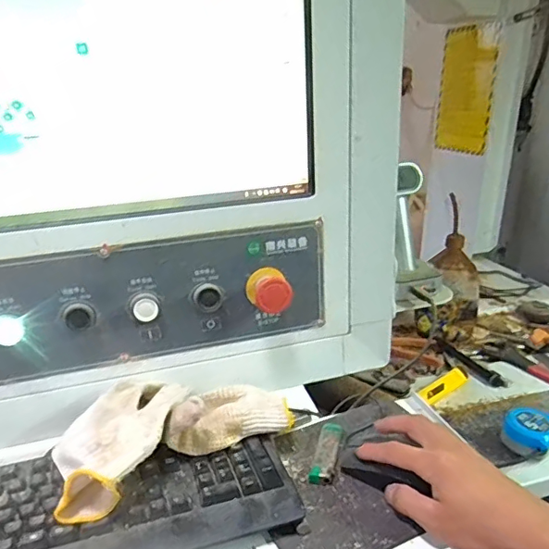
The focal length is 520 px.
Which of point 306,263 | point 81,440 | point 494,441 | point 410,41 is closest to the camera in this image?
point 81,440

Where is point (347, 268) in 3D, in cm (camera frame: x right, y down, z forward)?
(8.4, -0.5, 59.7)

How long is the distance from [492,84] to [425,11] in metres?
0.24

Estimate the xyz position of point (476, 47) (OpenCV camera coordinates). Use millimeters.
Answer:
(480, -534, 1293)

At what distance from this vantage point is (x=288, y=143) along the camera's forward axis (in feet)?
1.78

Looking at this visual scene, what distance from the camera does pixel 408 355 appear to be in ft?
2.88

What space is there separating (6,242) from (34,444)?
217 millimetres

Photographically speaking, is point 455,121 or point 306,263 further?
point 455,121

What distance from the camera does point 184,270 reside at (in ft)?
1.75

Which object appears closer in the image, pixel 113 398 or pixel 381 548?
pixel 381 548

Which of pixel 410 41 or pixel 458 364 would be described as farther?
pixel 410 41

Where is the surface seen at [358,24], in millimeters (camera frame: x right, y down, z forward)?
(80, -236, 520)

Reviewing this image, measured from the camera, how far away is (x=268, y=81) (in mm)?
518

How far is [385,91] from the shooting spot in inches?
21.36

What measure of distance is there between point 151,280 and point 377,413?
0.972 feet

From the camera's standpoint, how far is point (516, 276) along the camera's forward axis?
1.28 meters

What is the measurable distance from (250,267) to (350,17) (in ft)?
0.84

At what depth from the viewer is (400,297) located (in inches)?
27.20

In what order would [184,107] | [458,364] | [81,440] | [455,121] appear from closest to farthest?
[81,440], [184,107], [458,364], [455,121]

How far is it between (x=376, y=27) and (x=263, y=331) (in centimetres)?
32.6

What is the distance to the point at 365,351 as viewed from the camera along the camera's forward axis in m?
0.63

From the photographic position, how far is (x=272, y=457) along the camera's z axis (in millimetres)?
497

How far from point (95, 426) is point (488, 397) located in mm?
591
